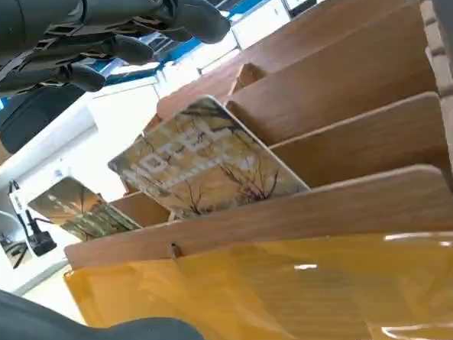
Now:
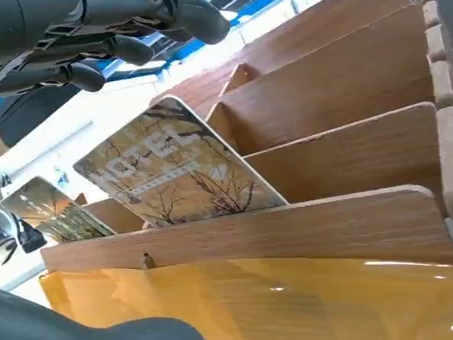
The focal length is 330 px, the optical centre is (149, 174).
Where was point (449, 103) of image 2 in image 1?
[451, 93]
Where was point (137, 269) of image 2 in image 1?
[165, 259]
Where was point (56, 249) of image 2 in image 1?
[80, 246]
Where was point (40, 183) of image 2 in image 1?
[69, 183]
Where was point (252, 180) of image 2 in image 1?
[277, 169]
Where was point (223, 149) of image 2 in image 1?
[252, 141]
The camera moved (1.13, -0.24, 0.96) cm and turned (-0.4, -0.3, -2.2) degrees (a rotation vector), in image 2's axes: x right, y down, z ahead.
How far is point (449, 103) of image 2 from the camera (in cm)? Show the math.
In image 1: (451, 93)
Lens distortion: small
With the camera's turn undone = (451, 93) rotated by (0.4, 0.3, 2.2) degrees = (458, 102)
Disparity in x = 458 - 449 = 9 px, too small to triangulate
Estimated depth: about 7.7 cm
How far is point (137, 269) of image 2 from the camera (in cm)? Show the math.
In image 1: (165, 259)
Lens distortion: small
With the camera's turn undone = (165, 259) rotated by (0.4, 0.3, 2.2) degrees = (163, 257)
Disparity in x = 163 - 137 = 26 px
Pixels from centre = 163 - 149 = 14 px
Depth = (focal length * move right - pixels from centre * move ahead) / disparity = (330 * 1.13 - 14 * 0.96) / 26 = (372.9 - 13.44) / 26 = 359.46 / 26 = 13.8 cm
